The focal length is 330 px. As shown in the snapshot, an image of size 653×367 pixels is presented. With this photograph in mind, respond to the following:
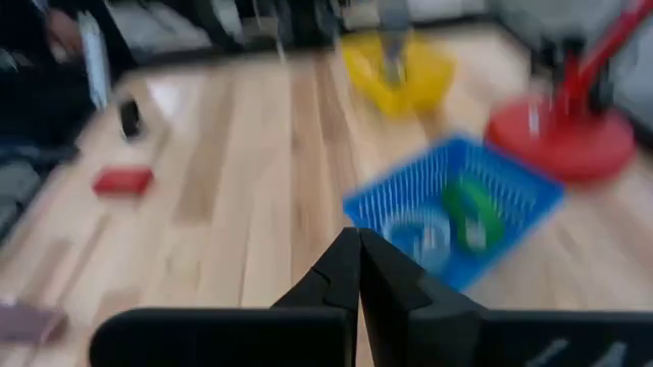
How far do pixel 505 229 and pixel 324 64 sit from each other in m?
0.436

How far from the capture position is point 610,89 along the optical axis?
369 mm

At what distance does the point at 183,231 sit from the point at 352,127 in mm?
251

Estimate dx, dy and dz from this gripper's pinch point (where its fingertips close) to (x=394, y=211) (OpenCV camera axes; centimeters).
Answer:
(5.6, 0.7, 21.6)

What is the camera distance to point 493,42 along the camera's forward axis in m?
0.605

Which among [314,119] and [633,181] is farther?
[314,119]

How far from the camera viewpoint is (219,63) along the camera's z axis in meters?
0.647

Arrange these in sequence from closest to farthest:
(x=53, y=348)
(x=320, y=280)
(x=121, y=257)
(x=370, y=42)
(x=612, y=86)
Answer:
(x=320, y=280)
(x=53, y=348)
(x=121, y=257)
(x=612, y=86)
(x=370, y=42)

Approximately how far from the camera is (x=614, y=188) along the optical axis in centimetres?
34.1

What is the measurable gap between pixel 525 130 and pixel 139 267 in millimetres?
440

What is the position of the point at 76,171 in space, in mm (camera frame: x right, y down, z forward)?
(-338, -19, 444)

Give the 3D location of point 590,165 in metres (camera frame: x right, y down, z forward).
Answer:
(0.266, -0.020, 0.331)

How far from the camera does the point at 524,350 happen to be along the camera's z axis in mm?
36

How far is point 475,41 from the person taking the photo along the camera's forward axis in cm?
61.5

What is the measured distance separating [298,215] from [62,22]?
55.80 inches

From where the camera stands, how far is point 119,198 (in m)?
0.400

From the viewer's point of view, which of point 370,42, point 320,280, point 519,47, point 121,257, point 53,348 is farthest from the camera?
point 519,47

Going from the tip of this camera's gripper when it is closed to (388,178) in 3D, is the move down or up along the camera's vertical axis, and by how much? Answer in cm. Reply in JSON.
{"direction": "up", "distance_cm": 2.5}

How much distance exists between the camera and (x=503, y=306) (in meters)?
0.267

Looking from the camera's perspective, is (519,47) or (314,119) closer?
(314,119)

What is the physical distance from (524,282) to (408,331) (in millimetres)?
275

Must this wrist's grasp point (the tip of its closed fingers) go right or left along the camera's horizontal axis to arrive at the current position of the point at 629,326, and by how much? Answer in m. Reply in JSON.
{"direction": "right", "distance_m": 0.022}

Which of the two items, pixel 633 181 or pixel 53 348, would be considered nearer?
pixel 53 348

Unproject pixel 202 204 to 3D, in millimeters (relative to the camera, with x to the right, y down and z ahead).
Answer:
(-142, 21, 380)

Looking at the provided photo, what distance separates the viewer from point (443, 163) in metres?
0.339

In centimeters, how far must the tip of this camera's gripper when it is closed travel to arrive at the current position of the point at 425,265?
18.6

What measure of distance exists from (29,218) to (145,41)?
1.582 feet
